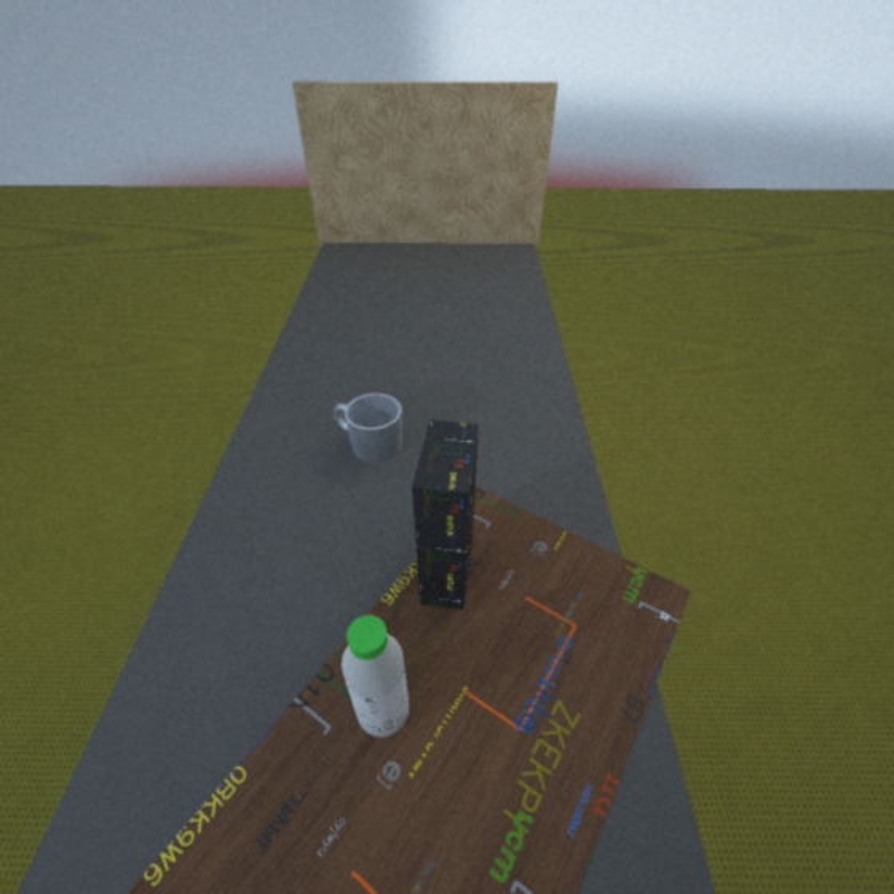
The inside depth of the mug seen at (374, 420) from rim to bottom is 0.058 m.
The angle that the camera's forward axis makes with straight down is 47 deg.
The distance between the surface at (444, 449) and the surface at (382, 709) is 0.229 m.
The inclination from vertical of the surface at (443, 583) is 0 deg.
